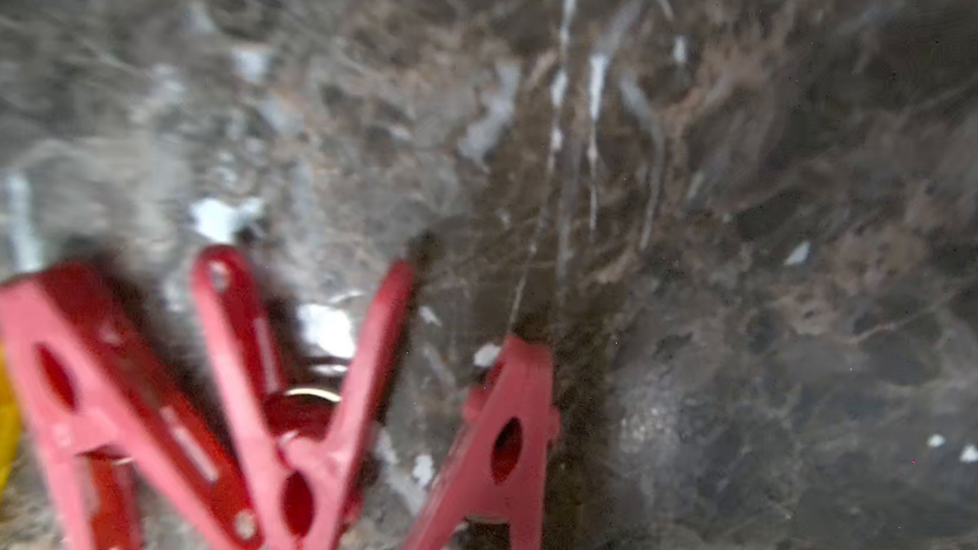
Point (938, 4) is 0.000 m above the countertop.
